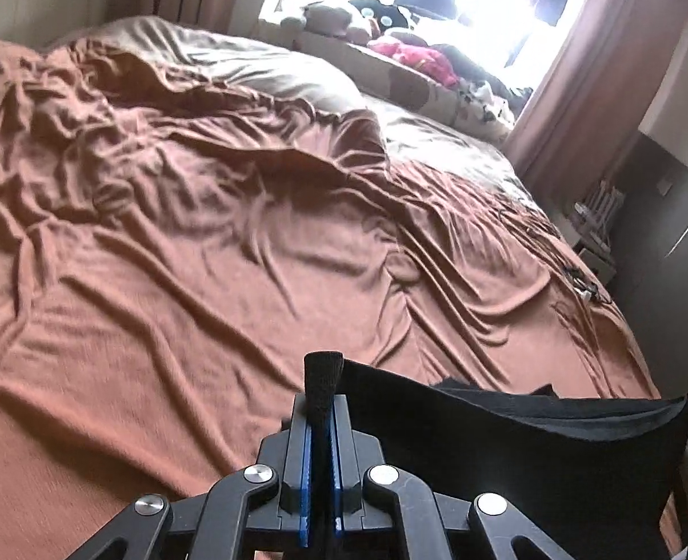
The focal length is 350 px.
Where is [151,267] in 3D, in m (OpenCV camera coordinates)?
(-0.182, -0.015, 0.301)

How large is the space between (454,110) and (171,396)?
1.523m

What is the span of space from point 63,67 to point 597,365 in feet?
3.516

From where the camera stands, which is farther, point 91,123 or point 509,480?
point 91,123

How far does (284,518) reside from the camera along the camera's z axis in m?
0.064

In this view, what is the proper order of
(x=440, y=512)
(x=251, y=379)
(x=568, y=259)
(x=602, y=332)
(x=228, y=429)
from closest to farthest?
(x=440, y=512) < (x=228, y=429) < (x=251, y=379) < (x=602, y=332) < (x=568, y=259)

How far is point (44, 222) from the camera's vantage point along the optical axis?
0.900 ft

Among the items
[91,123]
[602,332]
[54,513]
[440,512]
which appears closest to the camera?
[440,512]

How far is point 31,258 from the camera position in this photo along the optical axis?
9.55 inches

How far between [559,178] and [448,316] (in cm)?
148.2

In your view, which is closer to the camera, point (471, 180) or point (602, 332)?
point (602, 332)

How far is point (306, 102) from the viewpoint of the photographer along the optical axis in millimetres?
658

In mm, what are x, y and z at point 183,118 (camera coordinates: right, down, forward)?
(-271, -289, 523)

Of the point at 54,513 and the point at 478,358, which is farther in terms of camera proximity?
the point at 478,358

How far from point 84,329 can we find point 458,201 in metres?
0.658

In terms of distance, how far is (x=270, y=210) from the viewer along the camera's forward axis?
1.398 ft

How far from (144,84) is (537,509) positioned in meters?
0.765

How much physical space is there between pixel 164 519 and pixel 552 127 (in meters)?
1.749

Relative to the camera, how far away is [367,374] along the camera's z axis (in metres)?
0.147

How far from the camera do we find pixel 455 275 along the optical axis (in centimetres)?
49.4

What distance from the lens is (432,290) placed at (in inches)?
17.95

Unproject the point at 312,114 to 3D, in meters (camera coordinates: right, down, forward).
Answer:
(-0.059, -0.341, 0.666)

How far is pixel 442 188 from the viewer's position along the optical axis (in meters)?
0.712
